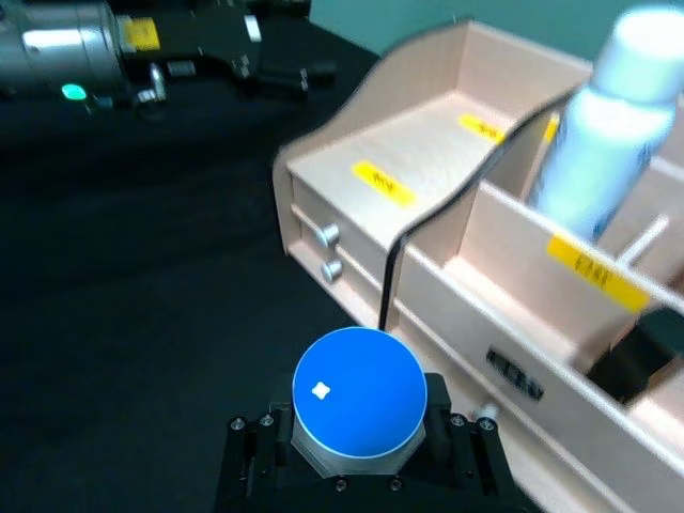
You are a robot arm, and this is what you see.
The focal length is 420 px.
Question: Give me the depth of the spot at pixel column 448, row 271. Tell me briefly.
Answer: Looks like 272 mm.

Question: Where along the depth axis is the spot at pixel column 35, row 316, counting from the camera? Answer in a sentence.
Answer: The spot at pixel column 35, row 316 sits about 303 mm away.

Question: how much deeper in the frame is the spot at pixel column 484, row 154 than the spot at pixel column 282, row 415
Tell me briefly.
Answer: Close to 151 mm.

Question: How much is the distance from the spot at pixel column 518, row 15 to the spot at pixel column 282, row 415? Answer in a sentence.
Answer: I get 466 mm.

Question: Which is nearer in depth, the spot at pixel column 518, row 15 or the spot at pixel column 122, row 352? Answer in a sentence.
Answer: The spot at pixel column 122, row 352 is closest.

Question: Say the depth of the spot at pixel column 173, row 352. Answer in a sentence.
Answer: It's about 282 mm away.

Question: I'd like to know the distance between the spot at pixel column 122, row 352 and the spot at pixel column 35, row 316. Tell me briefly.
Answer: About 79 mm apart.

